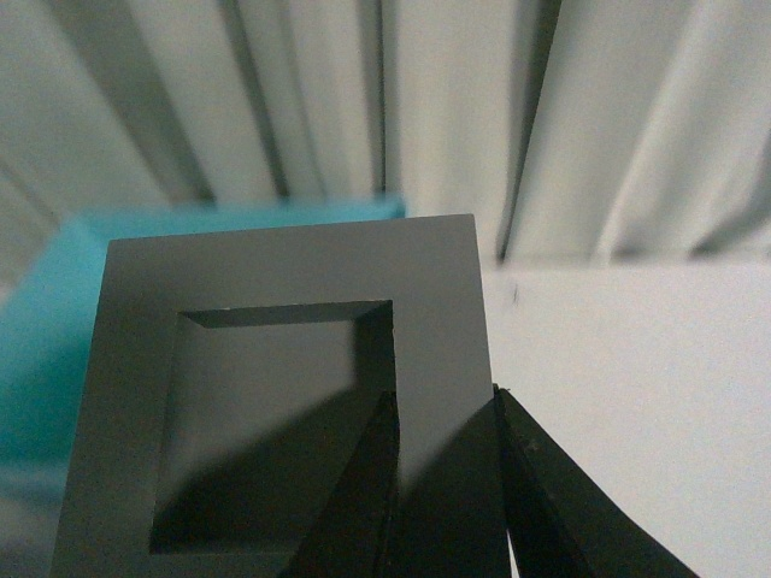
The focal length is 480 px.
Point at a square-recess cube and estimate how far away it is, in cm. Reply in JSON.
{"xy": [249, 348], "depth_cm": 11.5}
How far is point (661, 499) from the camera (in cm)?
31.2
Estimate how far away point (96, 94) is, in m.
0.356
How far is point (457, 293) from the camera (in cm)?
10.3
